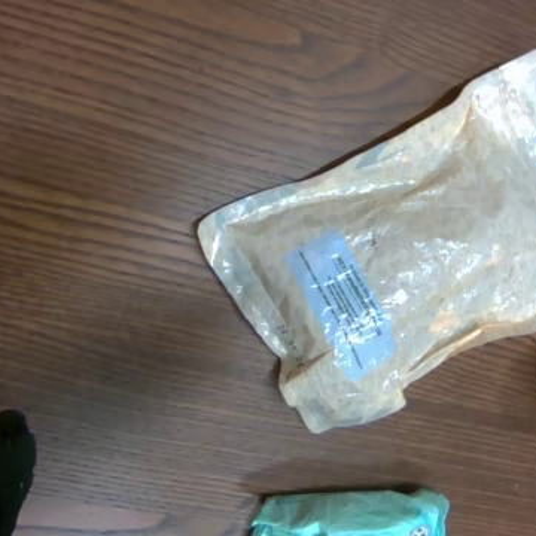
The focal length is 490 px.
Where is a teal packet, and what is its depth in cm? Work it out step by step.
Position in the image: (353, 512)
Opposite edges: (259, 512), (447, 512)
Size in the image = 447 - 259 = 188 px
Physical size ≈ 11.3 cm
Depth = focal length * physical size / size in the image = 490 * 11.3 / 188 = 29.5 cm
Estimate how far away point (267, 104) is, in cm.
27.2
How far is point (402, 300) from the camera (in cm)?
26.3
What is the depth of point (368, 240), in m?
0.26
